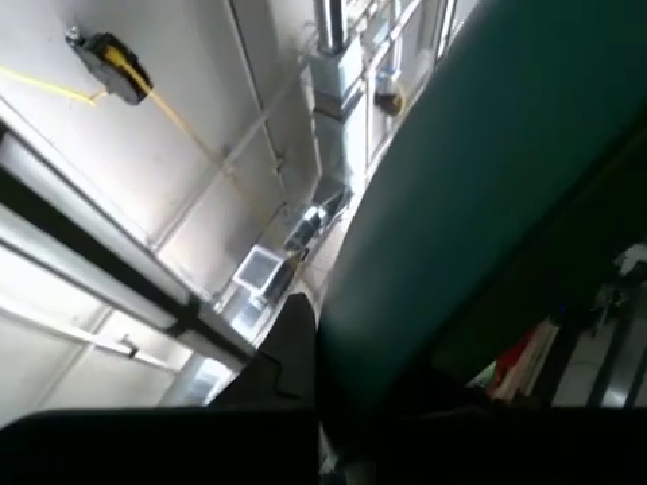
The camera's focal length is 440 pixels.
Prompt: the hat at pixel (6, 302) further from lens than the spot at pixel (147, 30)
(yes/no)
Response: I can't spot any hat.

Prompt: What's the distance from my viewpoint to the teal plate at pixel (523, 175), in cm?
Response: Approx. 6cm.

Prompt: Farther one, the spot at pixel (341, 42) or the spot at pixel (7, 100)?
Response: The spot at pixel (341, 42).

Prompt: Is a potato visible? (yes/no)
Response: No.

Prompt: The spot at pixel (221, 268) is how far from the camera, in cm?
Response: Approx. 370cm.

